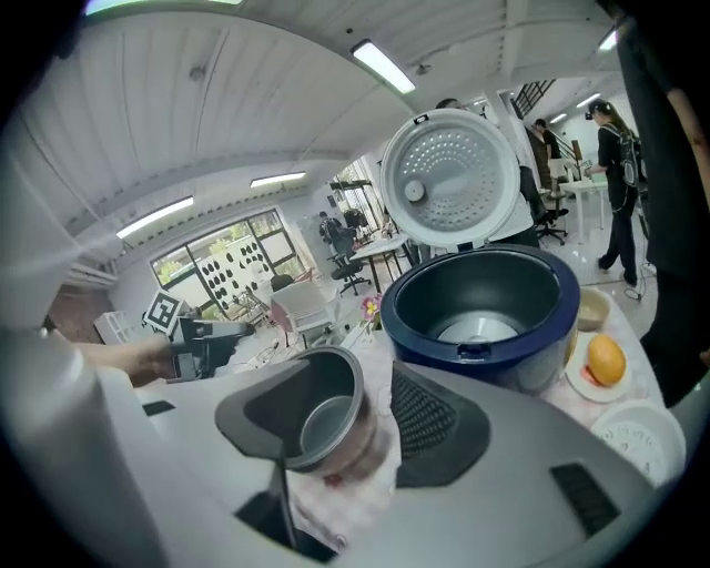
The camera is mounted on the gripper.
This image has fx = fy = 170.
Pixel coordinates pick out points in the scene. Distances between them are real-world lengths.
> I'm wondering how far pixel (x=493, y=317) is from pixel (x=277, y=193).
4.81 m.
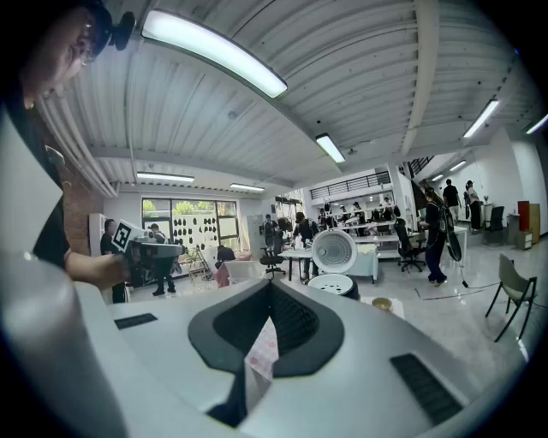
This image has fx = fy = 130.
> I'm wondering how far pixel (x=301, y=139) is from pixel (x=313, y=281).
2.35 m.
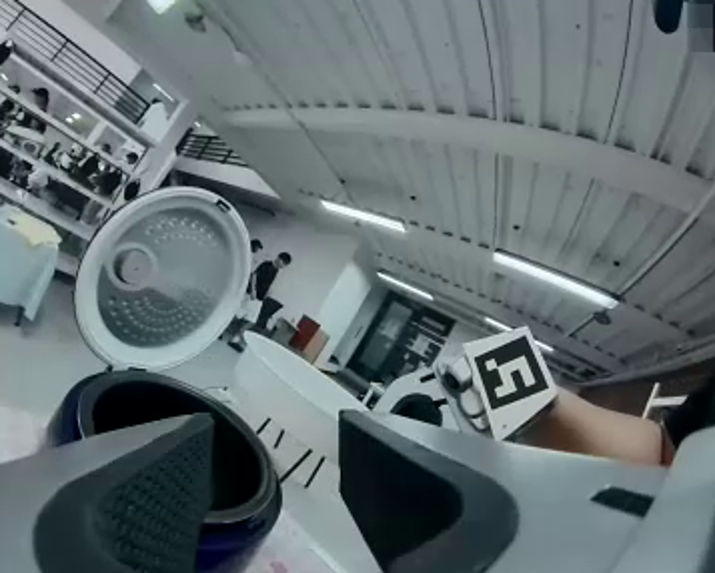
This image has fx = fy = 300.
> I'm wondering how far pixel (x=355, y=63) is from pixel (x=165, y=225).
2.28 m.
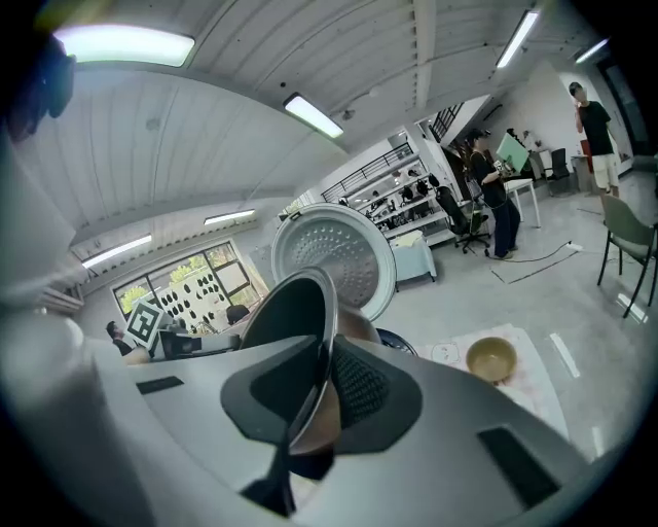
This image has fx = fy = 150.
> I'm wondering how far pixel (x=202, y=190) is from pixel (x=282, y=362).
3.16 m.
